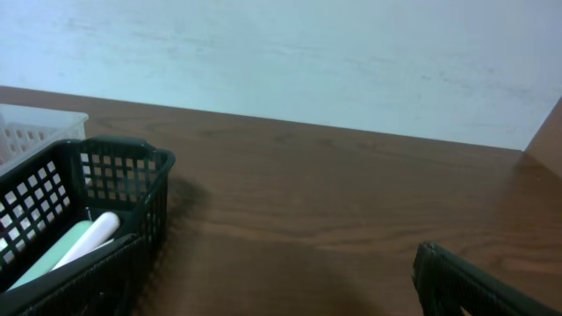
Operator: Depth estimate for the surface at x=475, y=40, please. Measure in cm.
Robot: 52 centimeters
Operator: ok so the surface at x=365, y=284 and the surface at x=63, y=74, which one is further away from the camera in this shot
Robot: The surface at x=63, y=74
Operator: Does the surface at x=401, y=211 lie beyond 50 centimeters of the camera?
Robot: No
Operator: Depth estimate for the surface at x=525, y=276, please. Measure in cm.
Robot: 33 centimeters
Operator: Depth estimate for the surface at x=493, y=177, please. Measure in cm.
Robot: 52 centimeters
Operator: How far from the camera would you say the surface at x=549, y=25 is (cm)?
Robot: 51 centimeters
